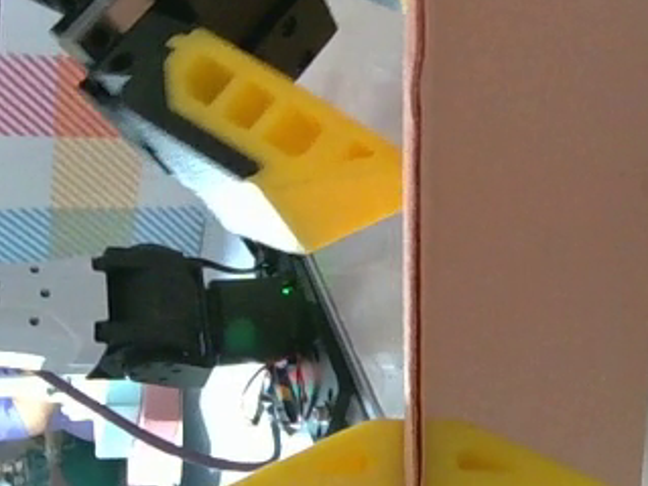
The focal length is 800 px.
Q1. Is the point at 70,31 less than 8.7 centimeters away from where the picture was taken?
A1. no

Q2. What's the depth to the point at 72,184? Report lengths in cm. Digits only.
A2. 83.9

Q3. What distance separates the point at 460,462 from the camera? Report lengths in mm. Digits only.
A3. 82

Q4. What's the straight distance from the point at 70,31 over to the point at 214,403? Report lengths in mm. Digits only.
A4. 678

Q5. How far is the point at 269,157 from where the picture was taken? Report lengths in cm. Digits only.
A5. 17.6

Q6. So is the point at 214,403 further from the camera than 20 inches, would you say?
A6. yes

